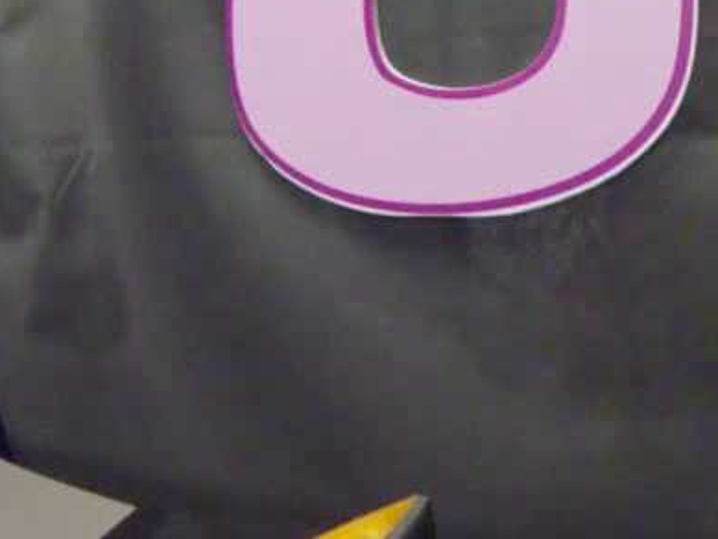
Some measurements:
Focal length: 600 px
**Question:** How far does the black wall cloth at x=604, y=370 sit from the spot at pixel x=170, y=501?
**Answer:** 44.3 centimeters

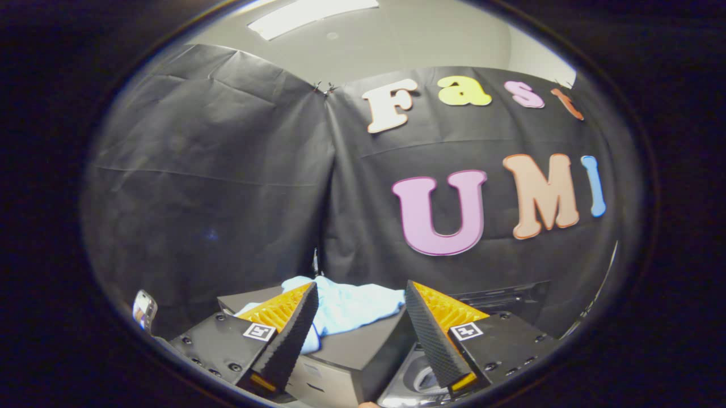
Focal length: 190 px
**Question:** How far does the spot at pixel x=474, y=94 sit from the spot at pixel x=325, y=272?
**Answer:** 102.9 centimeters

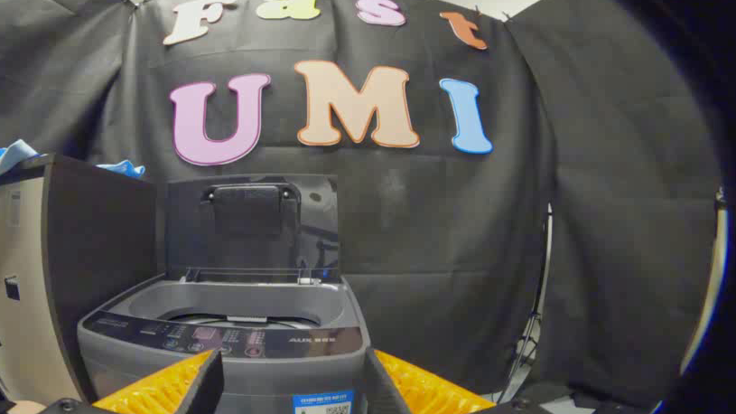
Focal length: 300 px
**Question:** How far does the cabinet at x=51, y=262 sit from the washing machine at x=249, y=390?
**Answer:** 26.8 centimeters

